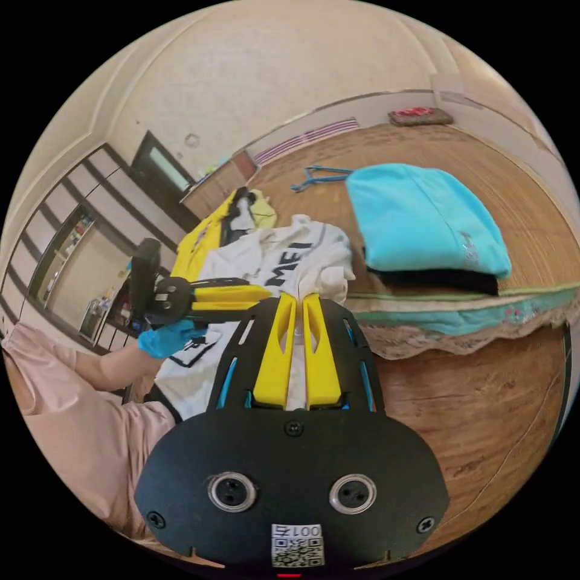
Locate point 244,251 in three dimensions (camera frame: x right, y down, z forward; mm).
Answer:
(-163, -152, 570)

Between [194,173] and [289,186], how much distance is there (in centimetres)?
237.6

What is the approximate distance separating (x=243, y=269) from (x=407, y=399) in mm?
865

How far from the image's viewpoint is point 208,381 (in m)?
0.327

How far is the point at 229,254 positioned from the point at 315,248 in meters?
0.337

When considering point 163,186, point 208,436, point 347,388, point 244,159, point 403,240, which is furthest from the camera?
point 163,186

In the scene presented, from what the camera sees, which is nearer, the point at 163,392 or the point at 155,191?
the point at 163,392

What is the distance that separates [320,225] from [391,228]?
285 mm

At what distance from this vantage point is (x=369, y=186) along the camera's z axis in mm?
285

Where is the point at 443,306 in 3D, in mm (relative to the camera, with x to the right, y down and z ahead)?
(286, 23, 241)

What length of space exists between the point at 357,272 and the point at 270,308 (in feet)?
1.006

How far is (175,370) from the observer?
0.383 meters

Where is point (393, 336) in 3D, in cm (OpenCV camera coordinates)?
(23.9, 9.8, 35.0)

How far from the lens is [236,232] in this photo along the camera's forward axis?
72.5 centimetres

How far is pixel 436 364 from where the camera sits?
0.558m

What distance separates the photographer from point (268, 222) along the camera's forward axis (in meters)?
0.685

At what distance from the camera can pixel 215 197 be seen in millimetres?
1993

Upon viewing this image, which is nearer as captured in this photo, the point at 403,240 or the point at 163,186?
the point at 403,240

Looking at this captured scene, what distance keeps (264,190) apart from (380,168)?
102.5cm

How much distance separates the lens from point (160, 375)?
0.380m

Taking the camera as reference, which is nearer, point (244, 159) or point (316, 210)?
point (316, 210)

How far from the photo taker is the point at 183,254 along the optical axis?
0.893 metres

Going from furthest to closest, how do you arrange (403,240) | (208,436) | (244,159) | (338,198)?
(244,159), (338,198), (403,240), (208,436)
